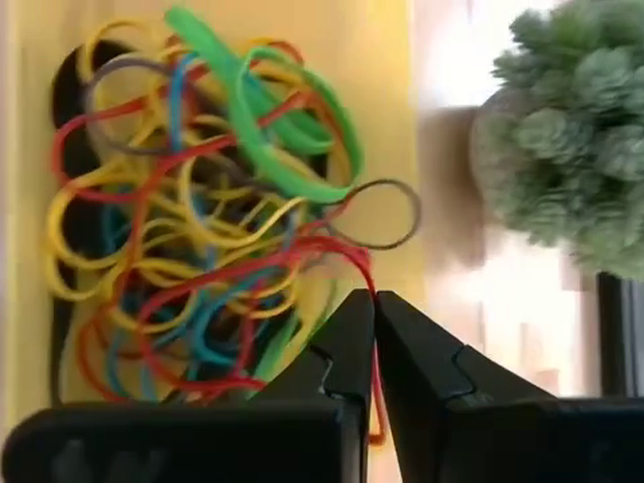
How much more distant than the point at 168,279 is the point at 502,118? Reply in plain English.
5.8 cm more distance.

What's the extra depth of the point at 511,81 beyond the point at 204,138? Reply in plain English.
Around 6.3 cm, I think.

Depth estimate for the point at 244,294, please. Reply in plain English.
14.9 cm.

Tell me how far it is between the point at 502,118 and the point at 511,81. Reply in plain English.
Straight line: 1.9 cm.

the depth at the point at 82,354? Reply in plain English.
Looks like 15.4 cm.

